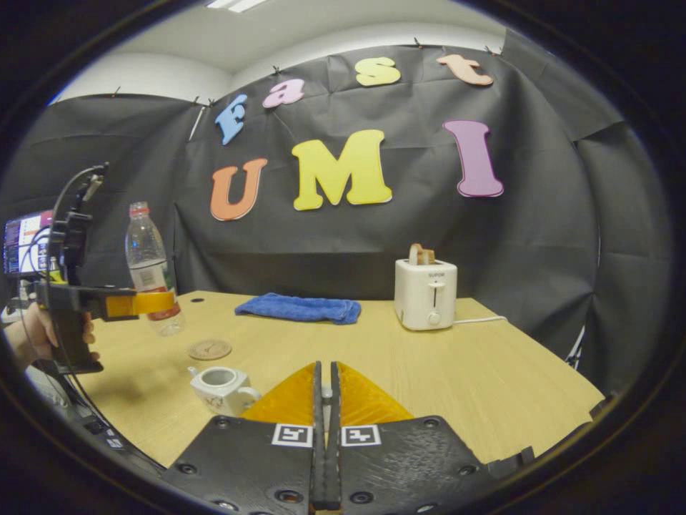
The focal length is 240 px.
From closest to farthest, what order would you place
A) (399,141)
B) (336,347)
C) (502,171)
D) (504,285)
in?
(336,347)
(502,171)
(504,285)
(399,141)

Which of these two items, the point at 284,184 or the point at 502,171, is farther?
the point at 284,184

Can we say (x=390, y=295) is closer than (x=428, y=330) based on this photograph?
No

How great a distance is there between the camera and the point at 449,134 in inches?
22.97

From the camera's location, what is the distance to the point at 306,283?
0.802 m

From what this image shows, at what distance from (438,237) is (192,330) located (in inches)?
29.77

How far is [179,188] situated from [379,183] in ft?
3.524

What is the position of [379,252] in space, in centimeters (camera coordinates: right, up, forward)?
(11.5, 1.9, 71.7)

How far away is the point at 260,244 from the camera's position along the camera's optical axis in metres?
0.852

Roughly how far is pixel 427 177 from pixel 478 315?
481 millimetres

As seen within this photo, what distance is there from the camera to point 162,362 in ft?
0.934

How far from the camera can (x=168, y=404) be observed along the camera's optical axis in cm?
17.4

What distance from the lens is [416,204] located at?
2.172 feet

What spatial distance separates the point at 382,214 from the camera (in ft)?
2.330

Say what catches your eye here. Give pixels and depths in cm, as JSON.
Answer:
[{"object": "teapot", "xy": [222, 390], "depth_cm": 17.8}, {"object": "bench", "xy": [441, 373], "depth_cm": 29.7}]

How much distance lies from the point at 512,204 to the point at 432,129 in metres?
0.384

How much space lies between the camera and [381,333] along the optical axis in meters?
0.490

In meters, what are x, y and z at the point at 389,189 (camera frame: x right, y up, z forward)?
(0.150, 0.247, 0.698)
